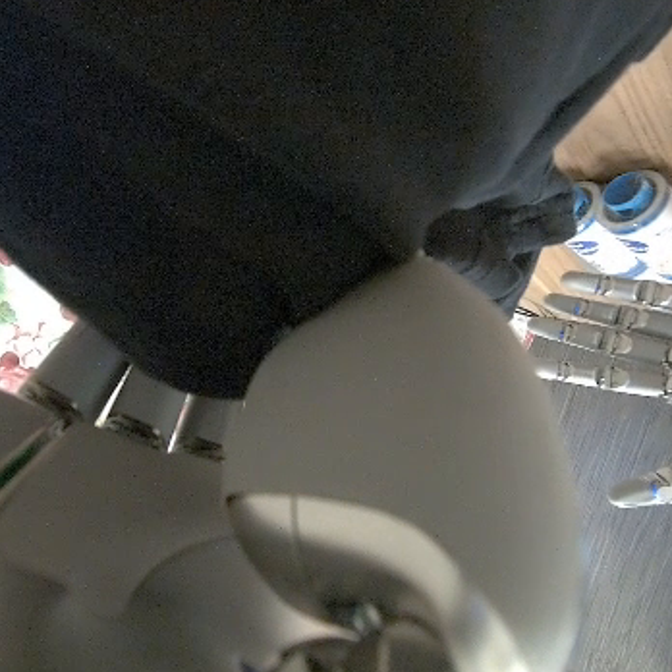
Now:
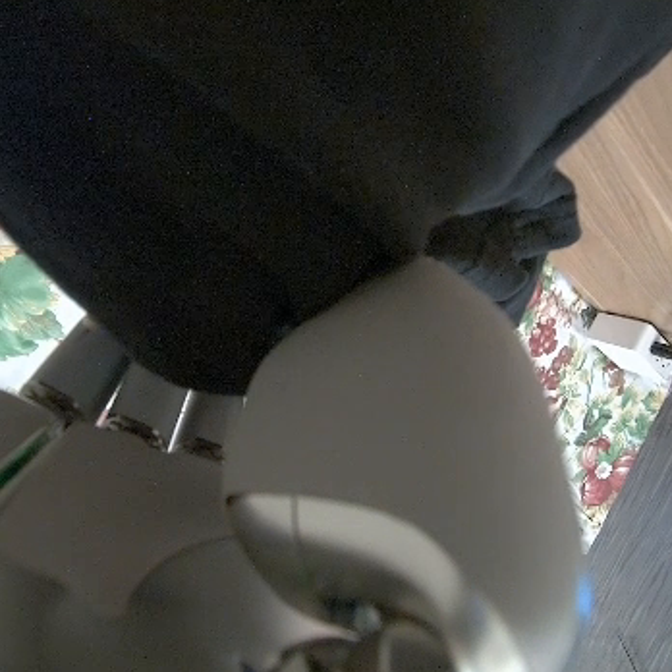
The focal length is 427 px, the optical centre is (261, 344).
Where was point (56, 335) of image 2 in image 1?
[12, 320]
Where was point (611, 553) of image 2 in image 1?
hidden
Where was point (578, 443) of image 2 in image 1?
hidden
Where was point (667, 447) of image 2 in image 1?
[560, 399]
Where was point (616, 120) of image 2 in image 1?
hidden
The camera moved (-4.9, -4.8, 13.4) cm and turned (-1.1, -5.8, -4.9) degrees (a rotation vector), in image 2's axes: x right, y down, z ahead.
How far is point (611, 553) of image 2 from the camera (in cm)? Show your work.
In image 1: hidden, so can't triangulate
Depth by eye: about 159.4 cm
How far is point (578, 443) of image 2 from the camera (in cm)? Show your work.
In image 1: hidden, so can't triangulate
Depth by eye: about 78.0 cm
